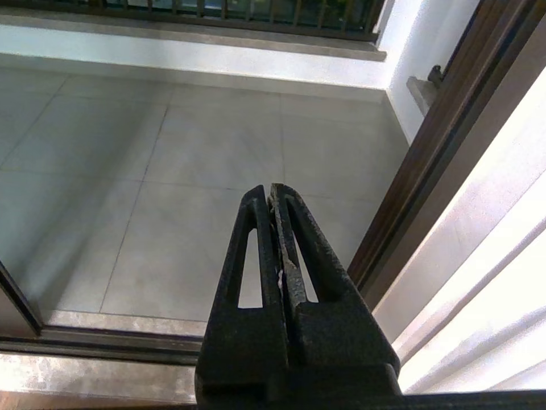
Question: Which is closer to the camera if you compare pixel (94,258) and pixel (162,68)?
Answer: pixel (94,258)

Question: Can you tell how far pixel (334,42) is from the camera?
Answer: roughly 6.6 feet

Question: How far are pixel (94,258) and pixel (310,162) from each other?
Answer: roughly 3.2 feet

